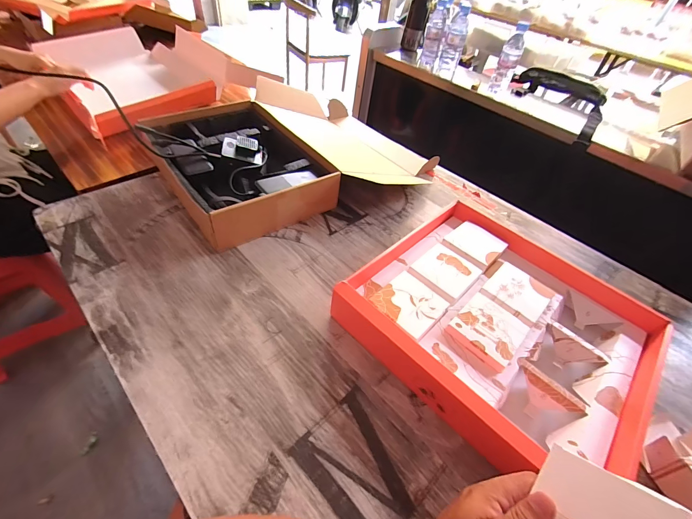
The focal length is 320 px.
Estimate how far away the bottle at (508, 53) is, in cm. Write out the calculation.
Endpoints: (524, 21), (495, 93)
Physical size ≈ 22.9 cm
Size in pixels = √((524 − 495)² + (93 − 21)²) = 78 px
Distance = focal length × physical size ÷ size in pixels = 320 × 22.9 ÷ 78 = 93.9 cm
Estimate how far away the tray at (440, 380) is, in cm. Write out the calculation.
Endpoints: (333, 286), (642, 458)
Physical size ≈ 51.6 cm
Size in pixels = √((642 − 333)² + (458 − 286)²) = 354 px
Distance = focal length × physical size ÷ size in pixels = 320 × 51.6 ÷ 354 = 46.6 cm
